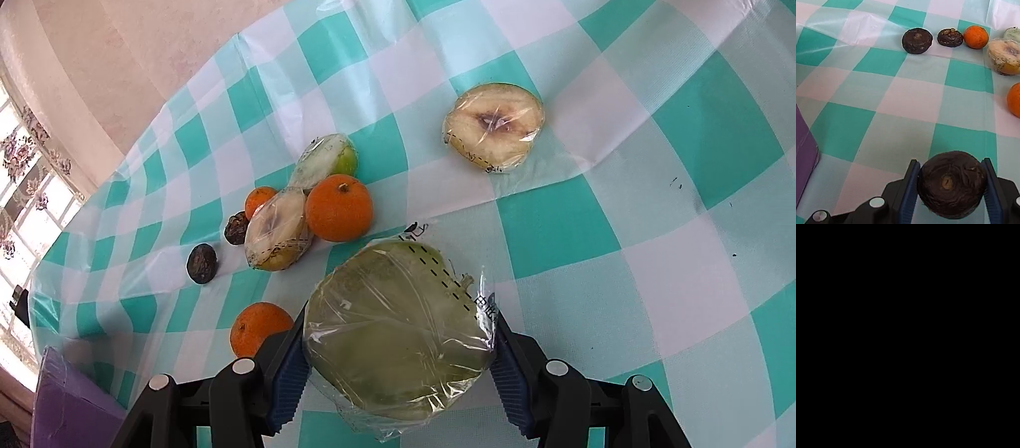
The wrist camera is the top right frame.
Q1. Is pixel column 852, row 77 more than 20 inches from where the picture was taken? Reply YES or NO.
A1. NO

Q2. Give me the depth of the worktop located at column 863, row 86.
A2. ~8.4 inches

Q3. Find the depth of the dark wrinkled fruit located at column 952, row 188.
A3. ~3.8 inches

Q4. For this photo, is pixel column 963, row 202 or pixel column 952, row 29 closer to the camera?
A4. pixel column 963, row 202

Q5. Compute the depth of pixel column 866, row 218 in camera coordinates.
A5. ~2.8 inches

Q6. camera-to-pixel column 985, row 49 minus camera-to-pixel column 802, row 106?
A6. ~3.4 inches

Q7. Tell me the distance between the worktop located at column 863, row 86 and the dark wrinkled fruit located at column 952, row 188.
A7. ~6.0 inches

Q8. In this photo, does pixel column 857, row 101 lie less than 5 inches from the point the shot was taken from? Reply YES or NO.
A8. NO

